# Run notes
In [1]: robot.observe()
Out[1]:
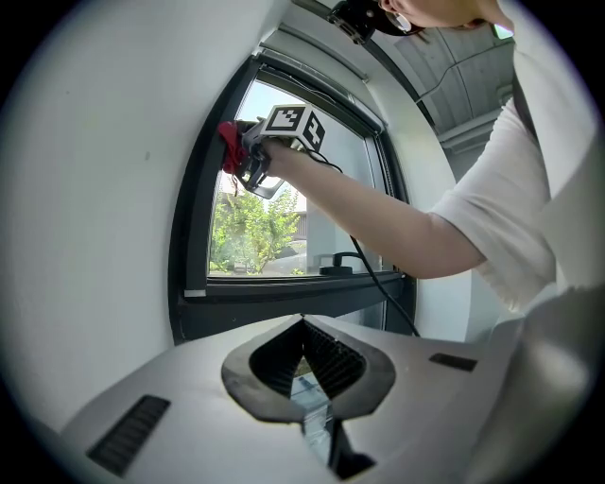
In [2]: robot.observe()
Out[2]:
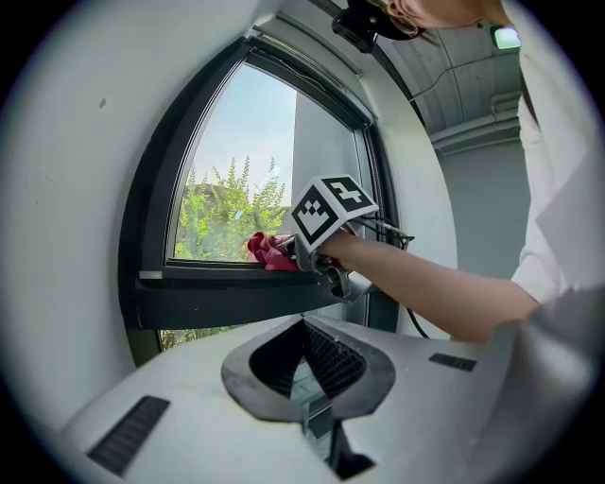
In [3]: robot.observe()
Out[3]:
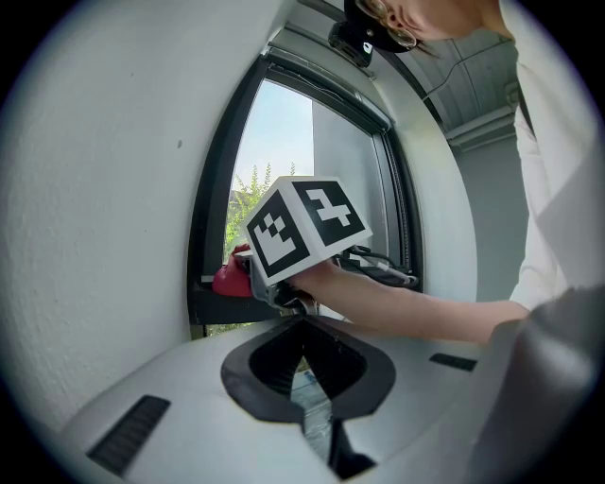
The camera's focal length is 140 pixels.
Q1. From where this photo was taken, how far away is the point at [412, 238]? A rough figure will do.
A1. 523 millimetres.

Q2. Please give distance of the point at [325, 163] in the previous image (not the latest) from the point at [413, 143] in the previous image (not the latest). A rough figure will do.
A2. 436 millimetres.

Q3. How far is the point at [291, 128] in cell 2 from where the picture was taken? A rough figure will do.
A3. 431 millimetres.

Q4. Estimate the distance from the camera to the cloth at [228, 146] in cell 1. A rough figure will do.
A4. 239 millimetres.

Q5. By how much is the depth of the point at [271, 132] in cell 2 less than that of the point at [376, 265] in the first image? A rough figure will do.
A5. 213 millimetres.

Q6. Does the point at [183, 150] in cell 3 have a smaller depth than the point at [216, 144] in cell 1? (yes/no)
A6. Yes.

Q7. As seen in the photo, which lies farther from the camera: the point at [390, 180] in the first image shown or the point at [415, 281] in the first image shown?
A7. The point at [390, 180] in the first image shown.

